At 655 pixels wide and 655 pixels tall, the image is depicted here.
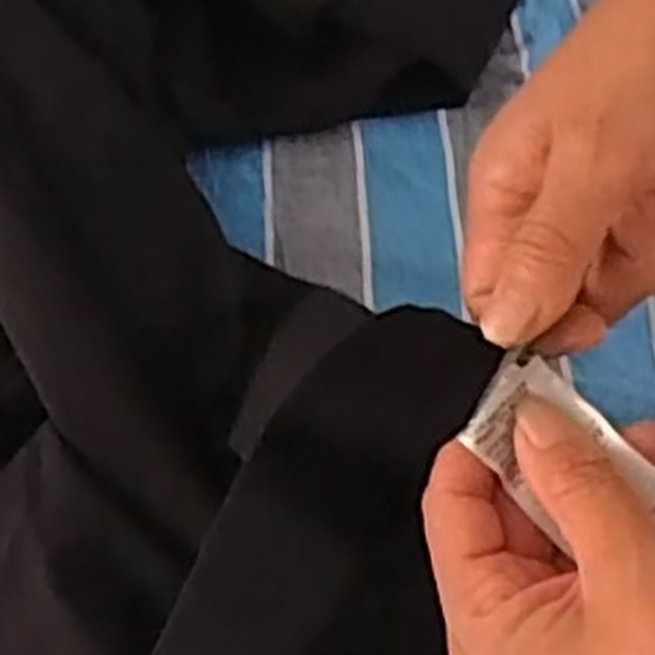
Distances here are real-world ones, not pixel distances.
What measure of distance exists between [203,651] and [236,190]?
0.34 metres

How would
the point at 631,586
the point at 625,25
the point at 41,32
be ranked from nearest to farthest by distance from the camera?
the point at 631,586 → the point at 625,25 → the point at 41,32

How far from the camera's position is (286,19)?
0.65m

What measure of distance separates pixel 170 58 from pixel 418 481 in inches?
14.85

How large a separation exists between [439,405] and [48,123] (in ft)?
1.15

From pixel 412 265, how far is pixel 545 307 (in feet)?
1.08

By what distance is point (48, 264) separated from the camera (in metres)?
0.56

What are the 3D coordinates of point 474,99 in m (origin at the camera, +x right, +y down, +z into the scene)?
(0.086, -0.135, 0.687)

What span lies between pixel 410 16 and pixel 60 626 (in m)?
0.39

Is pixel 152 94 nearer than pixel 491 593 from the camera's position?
No

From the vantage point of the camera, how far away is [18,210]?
0.57m

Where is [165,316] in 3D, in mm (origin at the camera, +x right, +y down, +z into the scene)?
(-82, -6, 578)

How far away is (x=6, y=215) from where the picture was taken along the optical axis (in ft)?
1.86

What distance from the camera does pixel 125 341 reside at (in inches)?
21.88

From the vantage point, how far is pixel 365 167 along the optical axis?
671 mm

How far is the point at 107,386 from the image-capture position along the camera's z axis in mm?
531

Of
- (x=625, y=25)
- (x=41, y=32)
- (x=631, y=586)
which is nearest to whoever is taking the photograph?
(x=631, y=586)

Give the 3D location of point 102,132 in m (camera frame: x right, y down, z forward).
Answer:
(-0.123, -0.106, 0.619)

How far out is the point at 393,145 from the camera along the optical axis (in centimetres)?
67.4

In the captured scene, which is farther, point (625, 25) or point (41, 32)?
point (41, 32)

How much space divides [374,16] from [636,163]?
1.223 ft

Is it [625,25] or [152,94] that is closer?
[625,25]

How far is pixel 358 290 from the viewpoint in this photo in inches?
24.47
